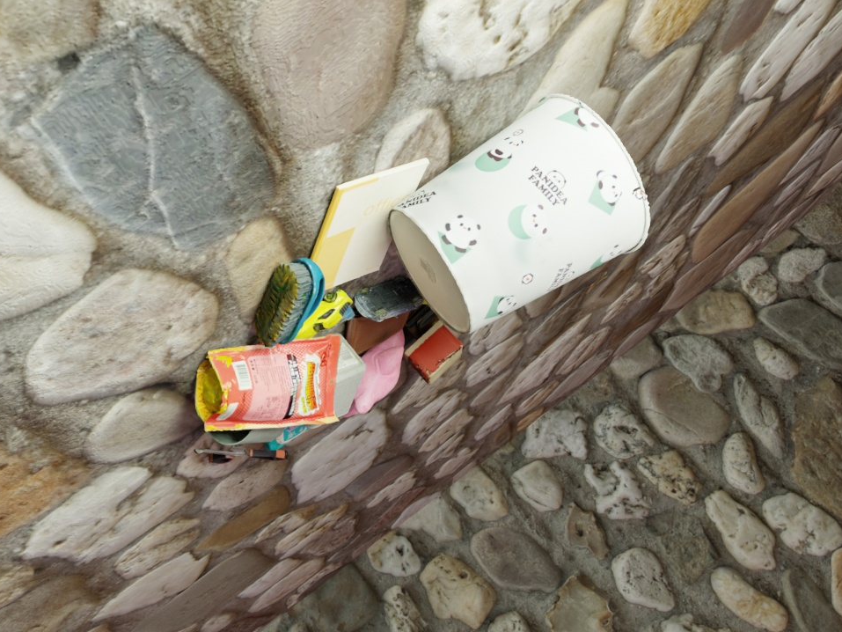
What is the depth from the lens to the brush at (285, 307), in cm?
101.2
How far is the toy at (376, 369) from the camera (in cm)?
135.5
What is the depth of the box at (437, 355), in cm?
140.0
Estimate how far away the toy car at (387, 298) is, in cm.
119.9
